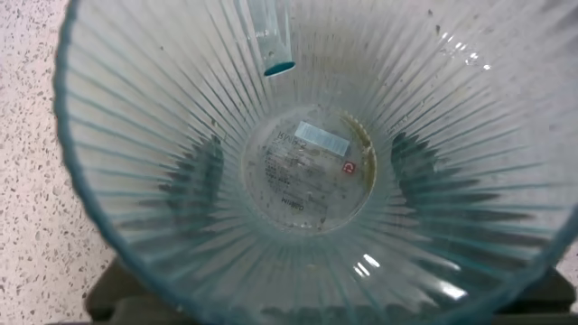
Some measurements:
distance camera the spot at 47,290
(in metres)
roughly 0.171 m
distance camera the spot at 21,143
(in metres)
roughly 0.197 m
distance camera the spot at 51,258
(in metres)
roughly 0.175 m
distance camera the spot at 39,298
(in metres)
roughly 0.171 m
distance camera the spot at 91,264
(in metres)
roughly 0.168 m
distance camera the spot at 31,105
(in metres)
roughly 0.201 m
